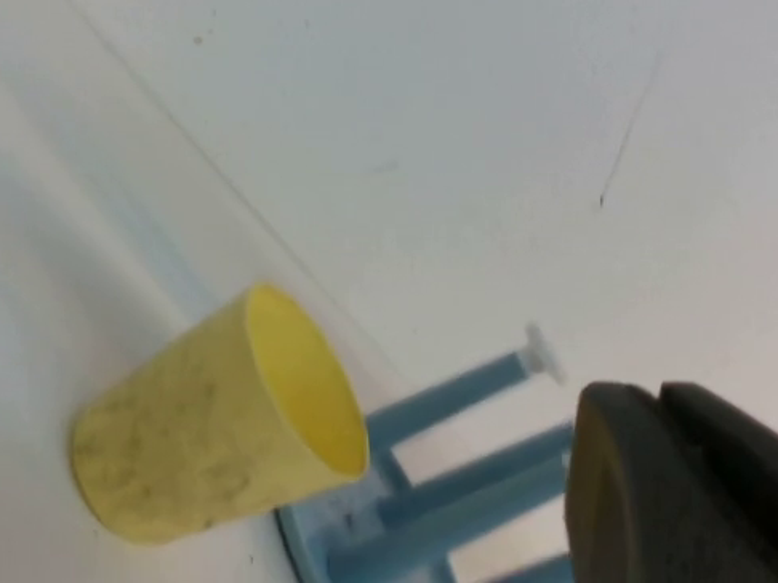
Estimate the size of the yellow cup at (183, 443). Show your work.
Actual span: about 10.3 cm
Edges: (84, 493), (340, 365)
Span in the image = sqrt((340 - 84)^2 + (493 - 365)^2) = 286 px
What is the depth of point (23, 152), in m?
0.409
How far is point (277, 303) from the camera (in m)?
0.352
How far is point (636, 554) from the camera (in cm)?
7.9
